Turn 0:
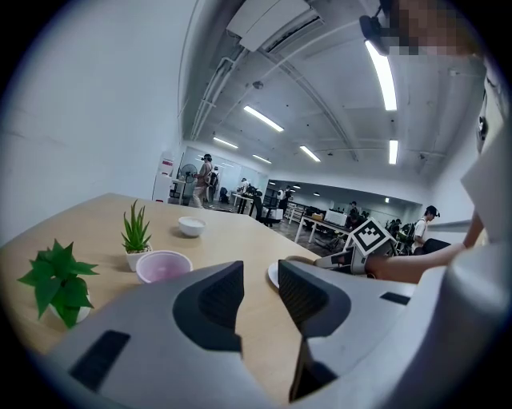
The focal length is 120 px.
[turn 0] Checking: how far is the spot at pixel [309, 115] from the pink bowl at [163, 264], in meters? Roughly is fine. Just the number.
4.3

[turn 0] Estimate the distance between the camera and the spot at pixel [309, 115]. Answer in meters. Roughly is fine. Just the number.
3.0

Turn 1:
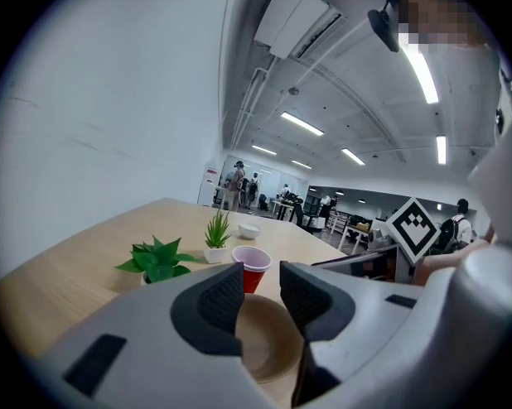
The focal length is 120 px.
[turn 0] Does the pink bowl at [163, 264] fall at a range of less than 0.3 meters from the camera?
yes

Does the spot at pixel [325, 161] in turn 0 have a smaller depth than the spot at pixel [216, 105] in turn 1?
no

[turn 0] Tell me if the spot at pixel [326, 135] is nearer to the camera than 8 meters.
yes

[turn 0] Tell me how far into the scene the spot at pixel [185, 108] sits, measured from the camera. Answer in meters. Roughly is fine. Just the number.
2.3

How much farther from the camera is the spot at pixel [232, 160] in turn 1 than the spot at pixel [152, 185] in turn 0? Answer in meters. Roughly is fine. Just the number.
3.2

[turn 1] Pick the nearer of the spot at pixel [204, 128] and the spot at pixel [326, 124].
spot at pixel [204, 128]

